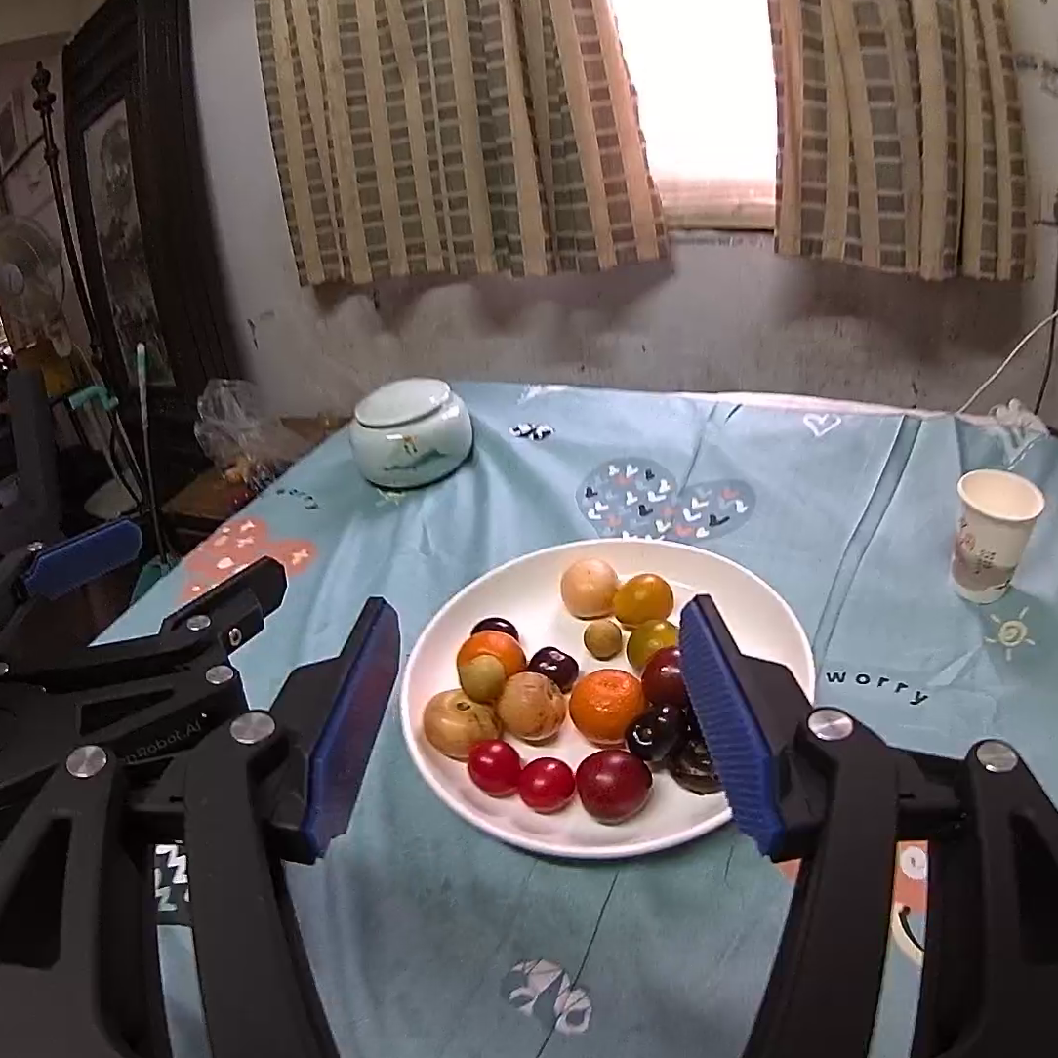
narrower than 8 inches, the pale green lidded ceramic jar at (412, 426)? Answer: Yes.
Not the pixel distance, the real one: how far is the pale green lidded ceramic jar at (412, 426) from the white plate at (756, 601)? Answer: 15.1 inches.
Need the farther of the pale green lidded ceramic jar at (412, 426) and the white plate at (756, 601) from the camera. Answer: The pale green lidded ceramic jar.
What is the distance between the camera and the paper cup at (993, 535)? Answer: 13.1 inches.
